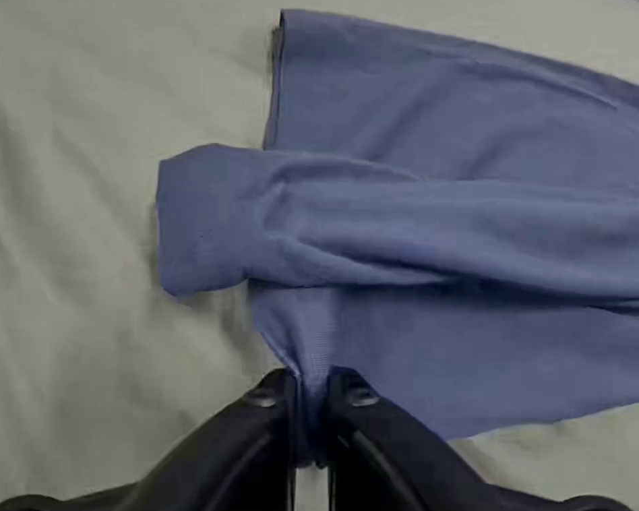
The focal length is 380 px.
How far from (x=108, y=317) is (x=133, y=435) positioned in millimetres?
47

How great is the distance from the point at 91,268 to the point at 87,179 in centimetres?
4.9

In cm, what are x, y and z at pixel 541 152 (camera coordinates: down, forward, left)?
(-5.8, 20.2, -13.5)

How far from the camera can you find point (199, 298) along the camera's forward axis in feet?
0.47

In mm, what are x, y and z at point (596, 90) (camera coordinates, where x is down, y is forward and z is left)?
(-129, 248, -236)

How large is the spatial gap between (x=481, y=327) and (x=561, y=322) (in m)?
0.04

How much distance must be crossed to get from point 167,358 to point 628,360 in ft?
0.69

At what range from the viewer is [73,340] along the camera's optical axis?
0.13 m

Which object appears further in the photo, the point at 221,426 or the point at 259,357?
the point at 259,357

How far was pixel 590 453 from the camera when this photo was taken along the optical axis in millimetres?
137

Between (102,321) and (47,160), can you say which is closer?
(102,321)

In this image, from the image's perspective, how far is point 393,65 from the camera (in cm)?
21.8

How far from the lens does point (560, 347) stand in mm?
150

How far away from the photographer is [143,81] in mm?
199

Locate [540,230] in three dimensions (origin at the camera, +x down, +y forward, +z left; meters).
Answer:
(-0.009, 0.162, -0.104)

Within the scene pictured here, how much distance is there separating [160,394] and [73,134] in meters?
0.15

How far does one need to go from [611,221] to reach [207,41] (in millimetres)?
274

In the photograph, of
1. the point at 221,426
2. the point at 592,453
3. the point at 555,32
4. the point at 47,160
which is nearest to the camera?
the point at 221,426

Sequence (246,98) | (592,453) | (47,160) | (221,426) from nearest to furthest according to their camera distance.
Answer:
(221,426) → (592,453) → (47,160) → (246,98)

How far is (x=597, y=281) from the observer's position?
0.511 feet

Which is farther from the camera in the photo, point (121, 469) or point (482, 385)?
point (482, 385)

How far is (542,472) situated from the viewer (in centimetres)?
13.3

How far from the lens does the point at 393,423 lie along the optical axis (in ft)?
0.27
